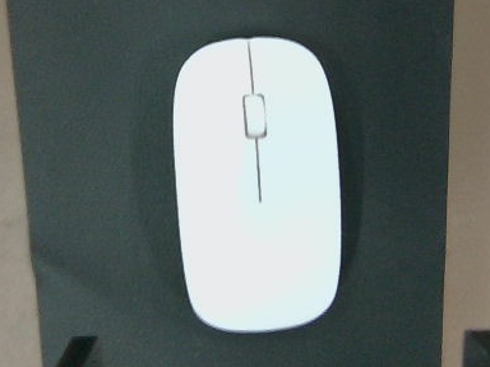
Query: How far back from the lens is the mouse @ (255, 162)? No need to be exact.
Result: I'd say 20 centimetres.
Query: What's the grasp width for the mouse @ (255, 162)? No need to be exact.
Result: It's about 6 centimetres across.
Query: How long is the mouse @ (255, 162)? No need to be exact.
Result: Around 11 centimetres long.
